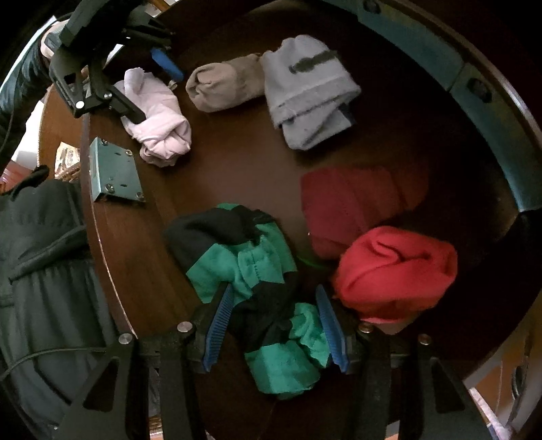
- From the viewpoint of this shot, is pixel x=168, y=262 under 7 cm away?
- no
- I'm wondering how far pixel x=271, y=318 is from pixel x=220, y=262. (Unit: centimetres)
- 4.0 cm or so.
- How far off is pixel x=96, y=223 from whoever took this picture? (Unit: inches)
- I'd say 4.1 in.
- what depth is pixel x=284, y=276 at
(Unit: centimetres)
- Looks like 11.1 cm.
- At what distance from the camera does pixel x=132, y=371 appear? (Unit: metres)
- Approximately 0.049 m.
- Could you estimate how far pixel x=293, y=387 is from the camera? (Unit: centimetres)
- Somewhere near 9.0 cm.
